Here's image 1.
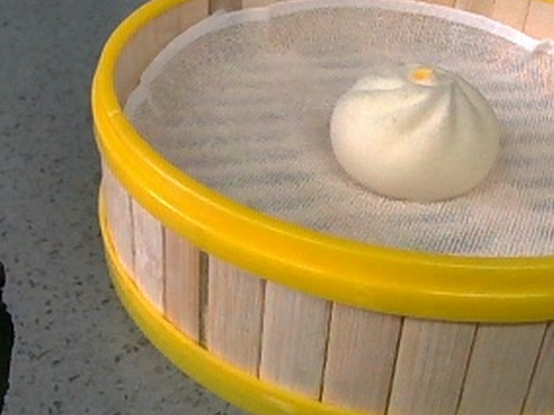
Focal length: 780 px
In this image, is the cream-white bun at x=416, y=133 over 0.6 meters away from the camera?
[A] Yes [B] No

B

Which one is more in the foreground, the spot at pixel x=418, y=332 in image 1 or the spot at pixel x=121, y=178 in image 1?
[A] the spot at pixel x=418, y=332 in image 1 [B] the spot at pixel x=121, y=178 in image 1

A

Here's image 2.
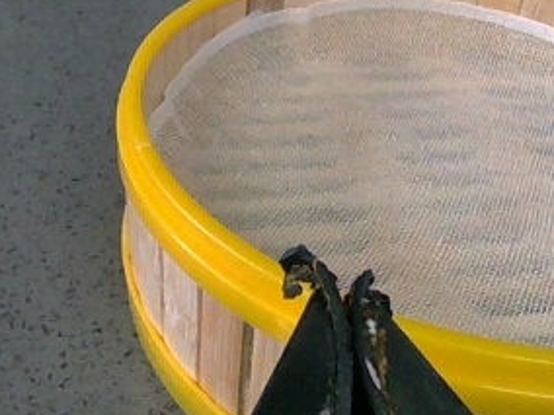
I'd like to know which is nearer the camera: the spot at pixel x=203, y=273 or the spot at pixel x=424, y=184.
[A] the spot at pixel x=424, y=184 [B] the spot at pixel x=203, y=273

B

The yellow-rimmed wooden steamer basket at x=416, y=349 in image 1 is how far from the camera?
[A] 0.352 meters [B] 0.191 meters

B

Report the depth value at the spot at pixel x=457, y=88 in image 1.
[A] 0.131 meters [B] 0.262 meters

B

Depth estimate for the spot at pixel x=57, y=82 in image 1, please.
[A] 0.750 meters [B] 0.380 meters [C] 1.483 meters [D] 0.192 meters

B

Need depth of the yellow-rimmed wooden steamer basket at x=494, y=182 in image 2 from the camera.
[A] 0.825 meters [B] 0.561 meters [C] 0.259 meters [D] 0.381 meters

C

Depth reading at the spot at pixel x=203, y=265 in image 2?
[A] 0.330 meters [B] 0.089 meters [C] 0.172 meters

C

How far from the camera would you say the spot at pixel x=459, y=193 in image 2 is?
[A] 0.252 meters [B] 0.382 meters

A

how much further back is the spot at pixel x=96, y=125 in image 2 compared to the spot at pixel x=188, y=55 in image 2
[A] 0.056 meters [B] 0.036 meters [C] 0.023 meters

A

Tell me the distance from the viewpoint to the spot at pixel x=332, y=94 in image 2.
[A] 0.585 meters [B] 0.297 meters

B

